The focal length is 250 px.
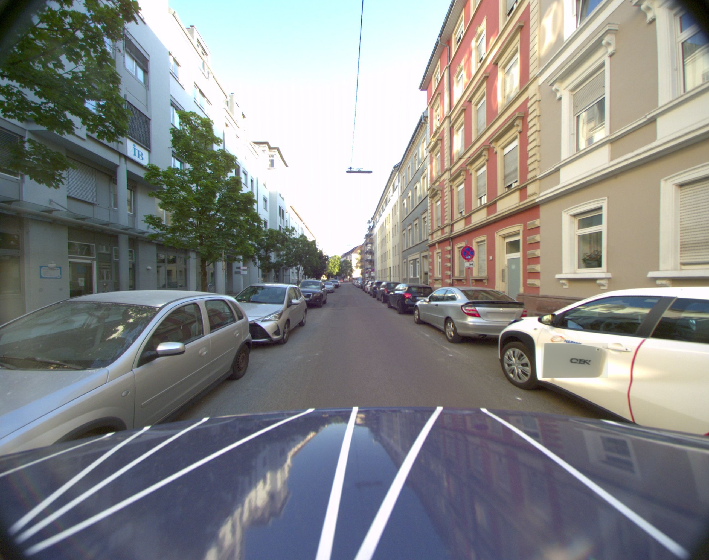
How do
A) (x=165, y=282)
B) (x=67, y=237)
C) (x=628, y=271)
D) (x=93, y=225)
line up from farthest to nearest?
(x=165, y=282) → (x=93, y=225) → (x=67, y=237) → (x=628, y=271)

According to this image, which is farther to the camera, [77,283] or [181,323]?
[77,283]

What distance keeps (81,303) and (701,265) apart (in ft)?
58.3

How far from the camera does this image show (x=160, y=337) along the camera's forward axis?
259 cm

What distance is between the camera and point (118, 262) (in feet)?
33.3

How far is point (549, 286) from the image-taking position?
27.5 feet

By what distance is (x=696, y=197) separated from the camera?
4983 mm

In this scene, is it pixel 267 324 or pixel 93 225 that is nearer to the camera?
pixel 267 324

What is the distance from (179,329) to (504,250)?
12.0 metres

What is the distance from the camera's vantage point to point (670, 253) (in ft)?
17.2

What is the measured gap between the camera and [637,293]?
5848 mm

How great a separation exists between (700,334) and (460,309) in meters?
4.03

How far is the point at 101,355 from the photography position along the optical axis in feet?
7.12

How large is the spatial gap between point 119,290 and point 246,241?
24.0 ft

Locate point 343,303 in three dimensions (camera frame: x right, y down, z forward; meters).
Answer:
(-0.88, 1.49, 17.77)

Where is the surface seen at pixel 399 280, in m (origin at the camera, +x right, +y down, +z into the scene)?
(5.47, -0.34, 31.06)

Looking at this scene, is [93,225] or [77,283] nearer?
[77,283]

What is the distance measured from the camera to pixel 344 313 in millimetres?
12792

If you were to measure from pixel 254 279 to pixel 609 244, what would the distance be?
28.3 m

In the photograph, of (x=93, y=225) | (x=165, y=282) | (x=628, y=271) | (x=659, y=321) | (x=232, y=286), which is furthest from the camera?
(x=232, y=286)

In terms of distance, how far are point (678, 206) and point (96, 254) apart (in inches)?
800

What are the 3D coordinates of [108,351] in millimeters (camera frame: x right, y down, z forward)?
(-2188, 608, 2201)

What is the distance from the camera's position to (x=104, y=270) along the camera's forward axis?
12.4m
